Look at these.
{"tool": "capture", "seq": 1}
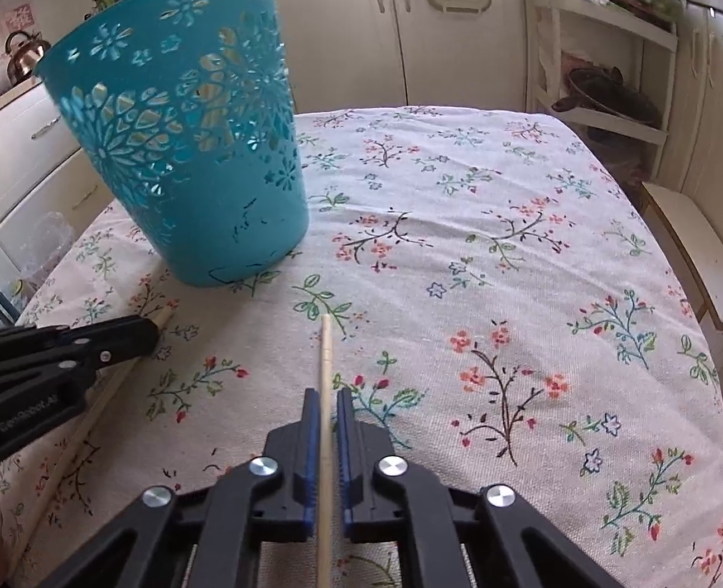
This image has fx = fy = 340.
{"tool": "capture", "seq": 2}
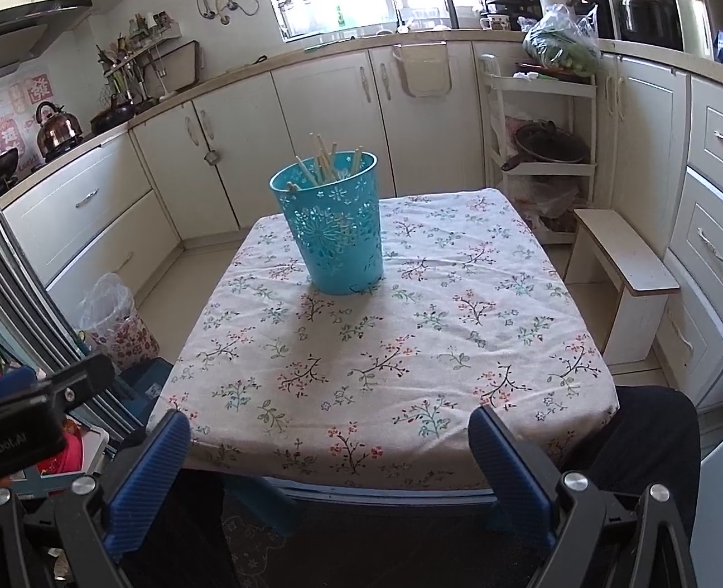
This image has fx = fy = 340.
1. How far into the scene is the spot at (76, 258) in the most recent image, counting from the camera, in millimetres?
954
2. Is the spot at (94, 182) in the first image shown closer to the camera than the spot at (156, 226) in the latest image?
yes
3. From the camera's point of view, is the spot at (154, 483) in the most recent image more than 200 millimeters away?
no
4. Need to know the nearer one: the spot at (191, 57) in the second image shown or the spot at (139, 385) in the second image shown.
spot at (139, 385) in the second image shown
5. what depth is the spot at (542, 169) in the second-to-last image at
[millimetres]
232
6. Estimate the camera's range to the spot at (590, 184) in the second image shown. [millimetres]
967
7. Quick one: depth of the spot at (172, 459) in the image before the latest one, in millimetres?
115
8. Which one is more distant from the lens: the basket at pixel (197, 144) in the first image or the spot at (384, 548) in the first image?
basket at pixel (197, 144) in the first image
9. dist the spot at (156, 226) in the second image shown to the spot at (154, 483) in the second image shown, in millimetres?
1681
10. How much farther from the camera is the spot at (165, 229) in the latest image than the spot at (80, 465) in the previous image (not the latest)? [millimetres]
1377
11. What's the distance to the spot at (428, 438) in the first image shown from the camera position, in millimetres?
113
